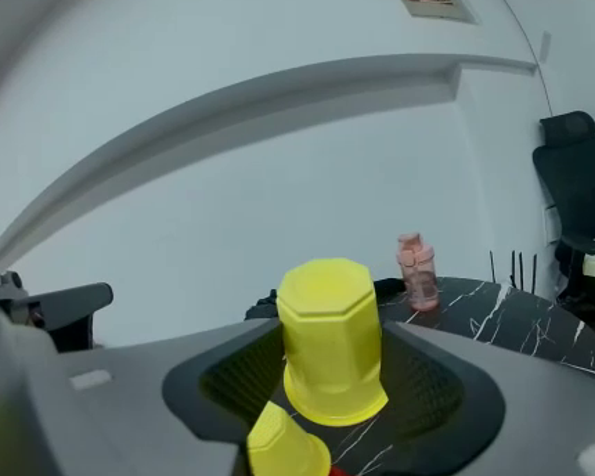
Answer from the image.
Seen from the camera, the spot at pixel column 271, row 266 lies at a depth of 80 centimeters.
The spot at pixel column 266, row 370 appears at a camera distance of 10 centimeters.
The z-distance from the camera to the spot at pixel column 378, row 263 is 79 centimeters.
